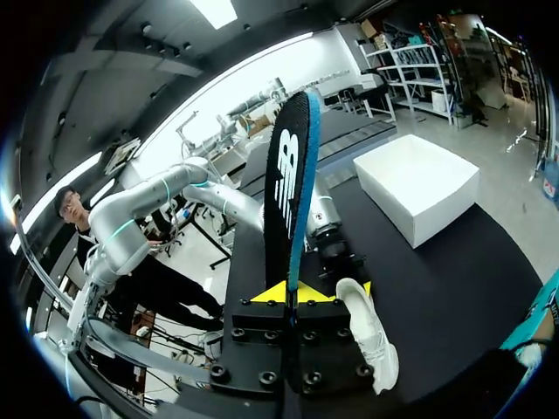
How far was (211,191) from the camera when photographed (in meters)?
0.62

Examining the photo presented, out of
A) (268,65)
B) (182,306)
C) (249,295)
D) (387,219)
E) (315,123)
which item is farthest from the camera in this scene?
(268,65)

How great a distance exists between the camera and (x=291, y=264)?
99mm

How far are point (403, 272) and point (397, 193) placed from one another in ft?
1.07

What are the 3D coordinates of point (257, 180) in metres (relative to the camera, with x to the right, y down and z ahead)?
(-0.278, -0.272, 1.409)

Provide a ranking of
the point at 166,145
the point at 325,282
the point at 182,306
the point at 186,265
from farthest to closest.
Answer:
the point at 166,145, the point at 186,265, the point at 182,306, the point at 325,282

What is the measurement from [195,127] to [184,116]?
2.024ft

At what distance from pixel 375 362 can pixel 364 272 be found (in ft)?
0.87

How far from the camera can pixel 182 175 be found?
527 millimetres

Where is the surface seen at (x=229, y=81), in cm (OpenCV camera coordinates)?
(-147.9, -311.6, 327.2)

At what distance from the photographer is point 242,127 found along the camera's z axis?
3.79m

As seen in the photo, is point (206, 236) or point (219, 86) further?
point (219, 86)

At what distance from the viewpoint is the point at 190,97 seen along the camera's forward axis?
3.31 metres

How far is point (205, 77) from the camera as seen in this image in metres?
3.12

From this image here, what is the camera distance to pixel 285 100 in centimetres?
127.5

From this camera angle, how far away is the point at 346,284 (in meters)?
0.37

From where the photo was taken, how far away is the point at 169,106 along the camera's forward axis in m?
3.29

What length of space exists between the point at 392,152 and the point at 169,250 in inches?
174.96

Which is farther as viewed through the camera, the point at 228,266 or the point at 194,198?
the point at 228,266

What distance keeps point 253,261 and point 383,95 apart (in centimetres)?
358.6

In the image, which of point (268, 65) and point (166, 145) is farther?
point (166, 145)

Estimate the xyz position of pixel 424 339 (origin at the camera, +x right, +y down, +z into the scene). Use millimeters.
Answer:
(293, 278, 258)

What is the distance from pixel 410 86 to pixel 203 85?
4706mm
